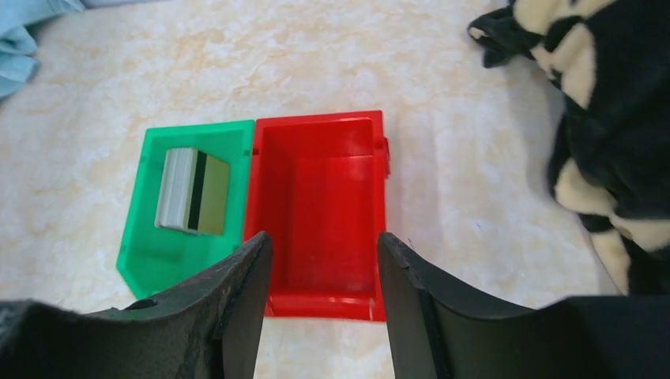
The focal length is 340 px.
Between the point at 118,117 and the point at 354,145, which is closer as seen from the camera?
the point at 354,145

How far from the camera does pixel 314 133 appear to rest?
325mm

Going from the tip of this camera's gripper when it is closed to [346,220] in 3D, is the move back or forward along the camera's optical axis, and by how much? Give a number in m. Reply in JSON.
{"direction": "forward", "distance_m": 0.205}

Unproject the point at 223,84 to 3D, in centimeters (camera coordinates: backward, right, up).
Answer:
(-44.6, -14.7, 14.0)

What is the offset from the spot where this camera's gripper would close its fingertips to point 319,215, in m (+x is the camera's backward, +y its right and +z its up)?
(-0.212, -0.013, -0.004)

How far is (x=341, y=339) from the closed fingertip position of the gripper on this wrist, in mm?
212

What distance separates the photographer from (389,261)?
0.119 m

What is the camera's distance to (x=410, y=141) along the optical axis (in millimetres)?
372

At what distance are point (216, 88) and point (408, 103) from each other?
24.9 cm

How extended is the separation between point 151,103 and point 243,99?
0.137 metres

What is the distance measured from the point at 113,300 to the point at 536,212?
45.7 centimetres

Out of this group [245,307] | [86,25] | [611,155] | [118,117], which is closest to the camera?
[245,307]

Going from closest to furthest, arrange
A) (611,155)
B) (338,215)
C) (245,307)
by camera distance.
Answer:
1. (245,307)
2. (611,155)
3. (338,215)

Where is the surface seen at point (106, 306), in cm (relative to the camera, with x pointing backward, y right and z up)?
(-37.9, -25.7, -12.9)

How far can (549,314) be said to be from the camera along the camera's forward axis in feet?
0.130

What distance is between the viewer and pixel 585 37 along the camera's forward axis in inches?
10.26

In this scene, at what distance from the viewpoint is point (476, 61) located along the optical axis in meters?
0.386

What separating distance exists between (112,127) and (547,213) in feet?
1.753

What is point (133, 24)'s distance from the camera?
51.8 centimetres

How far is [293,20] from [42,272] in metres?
0.447

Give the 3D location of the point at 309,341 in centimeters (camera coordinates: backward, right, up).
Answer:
(-32.8, -2.5, -14.4)

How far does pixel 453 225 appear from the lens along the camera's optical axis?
336 mm

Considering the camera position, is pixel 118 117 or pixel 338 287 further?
pixel 118 117

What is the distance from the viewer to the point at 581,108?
10.46 inches

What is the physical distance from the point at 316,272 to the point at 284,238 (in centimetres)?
4.7

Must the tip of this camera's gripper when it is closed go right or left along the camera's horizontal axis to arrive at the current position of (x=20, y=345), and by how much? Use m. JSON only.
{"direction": "left", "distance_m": 0.026}

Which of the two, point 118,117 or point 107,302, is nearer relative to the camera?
point 107,302
